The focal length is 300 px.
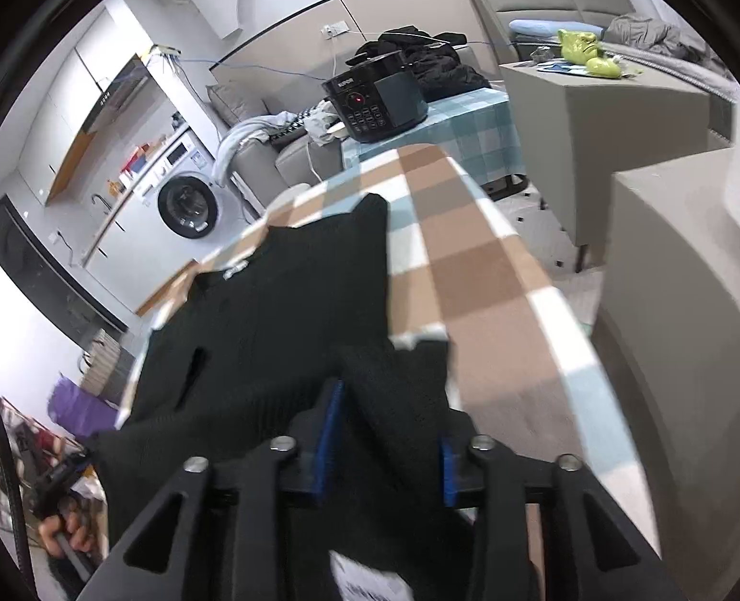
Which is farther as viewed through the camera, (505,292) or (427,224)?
(427,224)

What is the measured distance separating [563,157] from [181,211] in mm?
2279

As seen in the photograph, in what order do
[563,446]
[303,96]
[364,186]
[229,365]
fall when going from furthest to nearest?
[303,96] > [364,186] > [229,365] > [563,446]

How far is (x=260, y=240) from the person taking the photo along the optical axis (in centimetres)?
46.9

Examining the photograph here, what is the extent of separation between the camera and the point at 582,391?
5.27 inches

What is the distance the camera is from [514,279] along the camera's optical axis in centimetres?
20.6

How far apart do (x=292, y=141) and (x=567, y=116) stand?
156.9 centimetres

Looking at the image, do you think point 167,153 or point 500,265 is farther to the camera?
point 167,153

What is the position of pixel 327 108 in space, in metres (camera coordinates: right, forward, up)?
(-0.230, 1.291, 1.009)

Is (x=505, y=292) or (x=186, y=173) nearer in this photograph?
(x=505, y=292)

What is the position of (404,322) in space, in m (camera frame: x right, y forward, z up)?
(0.027, 0.228, -0.017)

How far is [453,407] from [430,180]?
290 mm

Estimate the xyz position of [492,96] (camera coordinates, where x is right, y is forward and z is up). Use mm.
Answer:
(421, 782, 729)

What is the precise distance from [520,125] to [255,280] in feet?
2.553

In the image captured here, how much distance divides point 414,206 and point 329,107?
1.347 meters

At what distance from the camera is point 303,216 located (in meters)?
0.461

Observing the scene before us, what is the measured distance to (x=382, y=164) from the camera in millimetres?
459

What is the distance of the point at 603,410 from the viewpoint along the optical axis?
12.0 centimetres

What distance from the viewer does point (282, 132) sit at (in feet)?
4.938

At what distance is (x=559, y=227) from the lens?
0.754m

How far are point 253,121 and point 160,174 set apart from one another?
31.52 inches

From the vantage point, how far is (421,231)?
29.2 centimetres

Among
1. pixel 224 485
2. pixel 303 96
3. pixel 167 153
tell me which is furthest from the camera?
pixel 303 96
